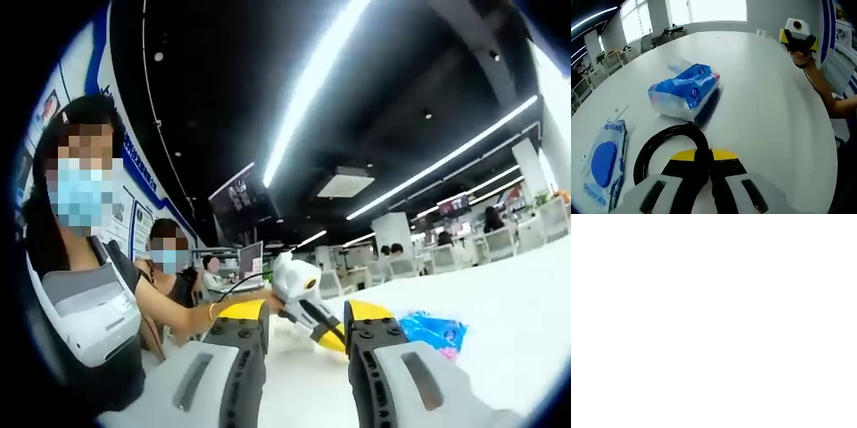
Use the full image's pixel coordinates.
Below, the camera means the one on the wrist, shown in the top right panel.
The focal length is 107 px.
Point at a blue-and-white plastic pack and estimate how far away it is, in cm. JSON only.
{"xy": [684, 91], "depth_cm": 17.0}
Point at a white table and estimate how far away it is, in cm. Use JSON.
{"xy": [764, 103], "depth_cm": 21.2}
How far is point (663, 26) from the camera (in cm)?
208.0
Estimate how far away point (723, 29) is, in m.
1.70
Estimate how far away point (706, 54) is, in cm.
48.2
